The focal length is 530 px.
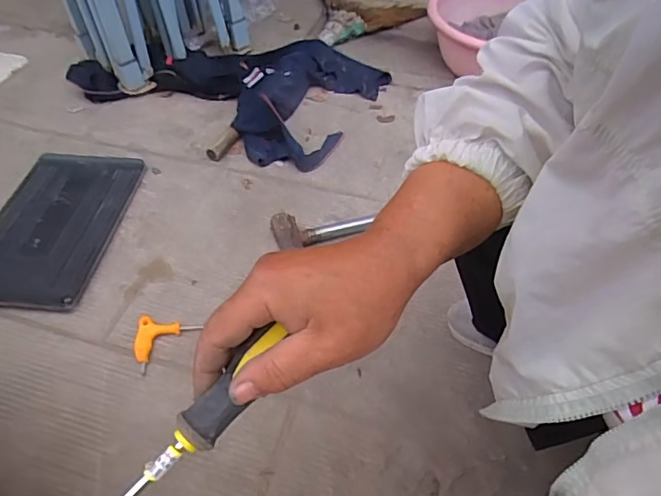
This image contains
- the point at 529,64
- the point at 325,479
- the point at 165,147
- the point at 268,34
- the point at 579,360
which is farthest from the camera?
the point at 268,34

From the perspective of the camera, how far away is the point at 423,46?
1341mm

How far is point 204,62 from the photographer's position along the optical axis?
1.235m

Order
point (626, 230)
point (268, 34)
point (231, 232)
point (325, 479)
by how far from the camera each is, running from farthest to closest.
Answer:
point (268, 34) > point (231, 232) > point (325, 479) > point (626, 230)

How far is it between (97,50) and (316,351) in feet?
3.946

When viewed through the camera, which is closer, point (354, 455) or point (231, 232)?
point (354, 455)

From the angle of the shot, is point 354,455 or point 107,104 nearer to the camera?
point 354,455

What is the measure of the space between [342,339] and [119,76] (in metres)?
1.139

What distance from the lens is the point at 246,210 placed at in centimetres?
96.2

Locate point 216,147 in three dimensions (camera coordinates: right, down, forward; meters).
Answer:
(-0.228, -0.199, 1.054)

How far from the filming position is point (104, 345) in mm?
788

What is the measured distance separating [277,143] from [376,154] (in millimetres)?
199

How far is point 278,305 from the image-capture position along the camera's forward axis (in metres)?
0.284

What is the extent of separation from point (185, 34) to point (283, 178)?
61.6 centimetres

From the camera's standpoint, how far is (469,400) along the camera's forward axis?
28.29 inches

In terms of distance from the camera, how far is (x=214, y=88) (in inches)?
47.27

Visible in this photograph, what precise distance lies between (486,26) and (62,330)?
113.7 cm

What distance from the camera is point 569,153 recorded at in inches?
11.02

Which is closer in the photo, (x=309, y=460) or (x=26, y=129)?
(x=309, y=460)

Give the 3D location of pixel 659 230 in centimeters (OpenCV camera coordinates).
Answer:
(14.5, -0.8, 23.4)

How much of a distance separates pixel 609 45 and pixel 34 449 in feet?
2.489

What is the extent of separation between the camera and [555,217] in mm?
295

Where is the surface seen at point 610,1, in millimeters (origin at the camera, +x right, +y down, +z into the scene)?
(130, -114, 247)
